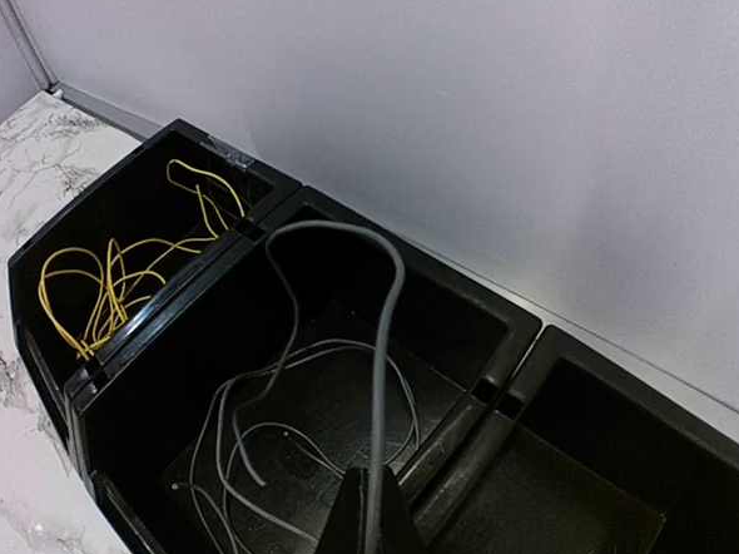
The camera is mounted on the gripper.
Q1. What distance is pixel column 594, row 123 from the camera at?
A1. 0.142 m

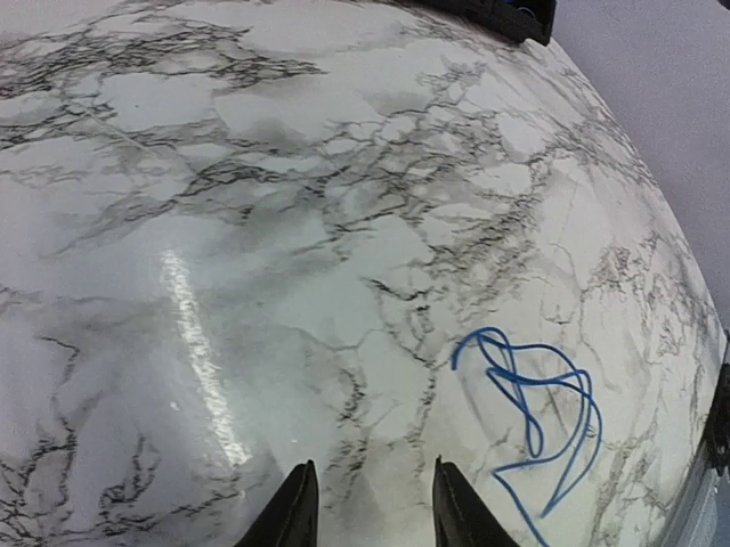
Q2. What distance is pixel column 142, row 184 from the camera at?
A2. 0.129 m

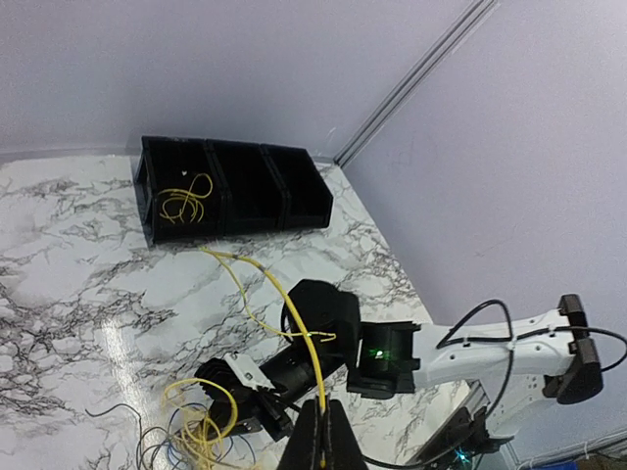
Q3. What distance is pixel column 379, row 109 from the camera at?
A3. 0.832 m

